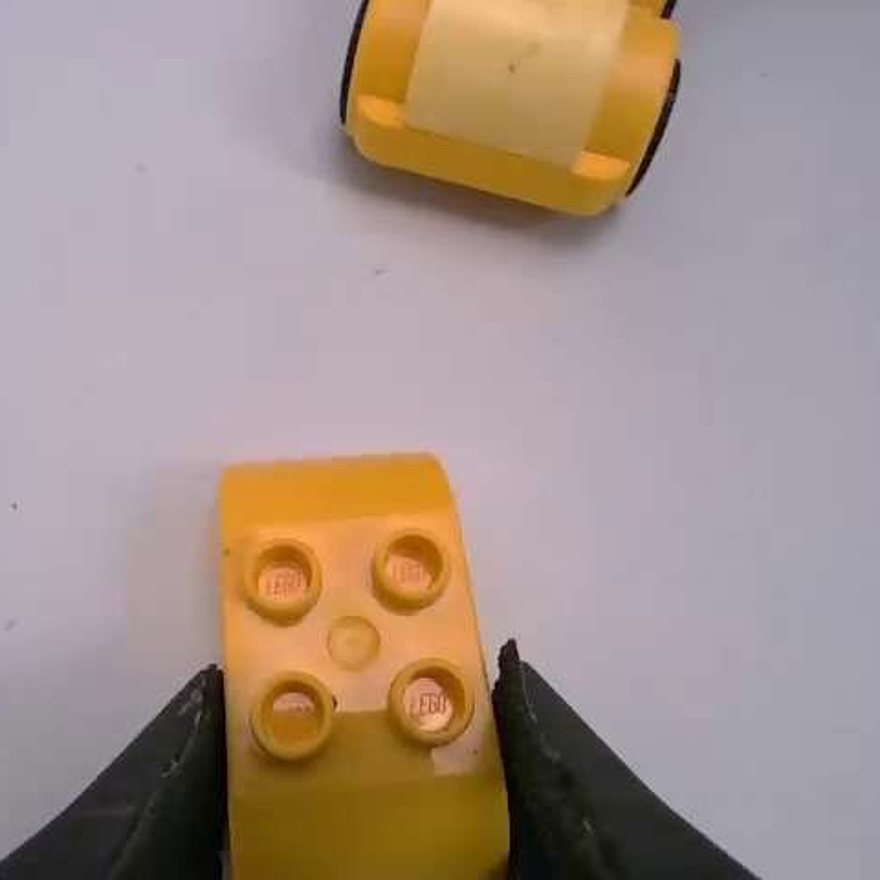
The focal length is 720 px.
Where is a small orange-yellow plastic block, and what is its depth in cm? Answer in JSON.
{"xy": [365, 770], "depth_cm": 7.9}
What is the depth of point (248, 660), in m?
0.084
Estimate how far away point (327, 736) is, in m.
0.078
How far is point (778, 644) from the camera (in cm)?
11.3
